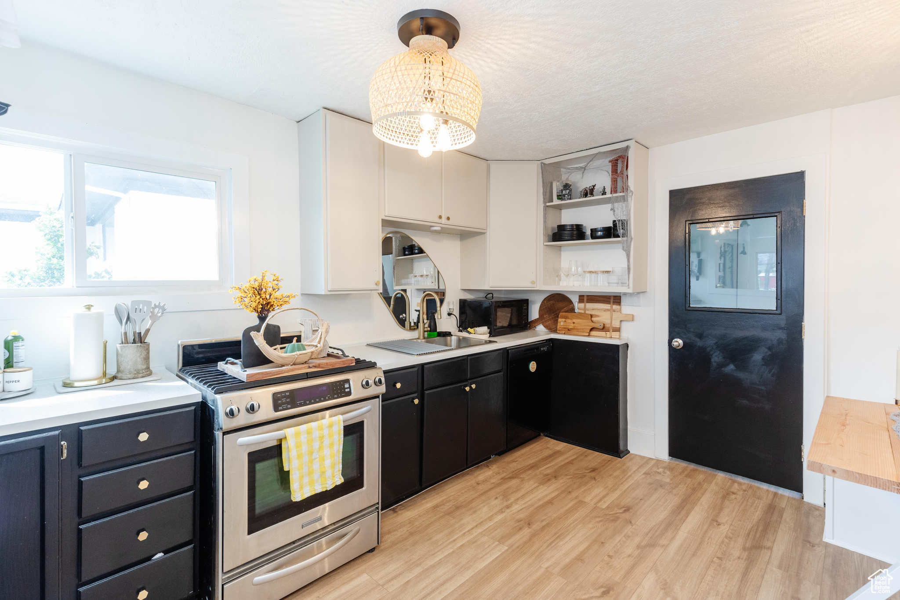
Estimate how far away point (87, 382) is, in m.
1.81
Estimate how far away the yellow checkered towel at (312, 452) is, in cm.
189.3
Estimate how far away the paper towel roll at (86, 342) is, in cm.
183.9
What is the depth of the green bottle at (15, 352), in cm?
177.0
